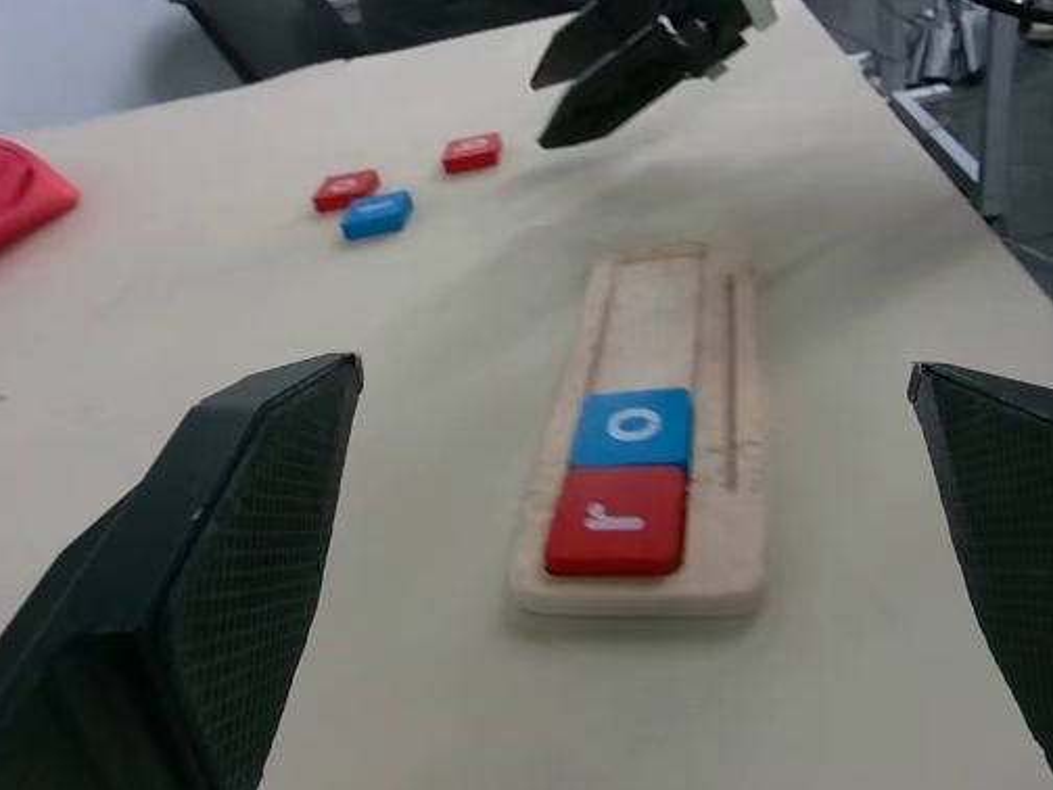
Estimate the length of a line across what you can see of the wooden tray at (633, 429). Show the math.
Physical size ≈ 5.8 cm
Edges: (548, 429), (761, 429)
Apparent size = 761 - 548 = 213 px
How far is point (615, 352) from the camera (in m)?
0.260
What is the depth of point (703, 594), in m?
0.174
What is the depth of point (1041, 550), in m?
0.076
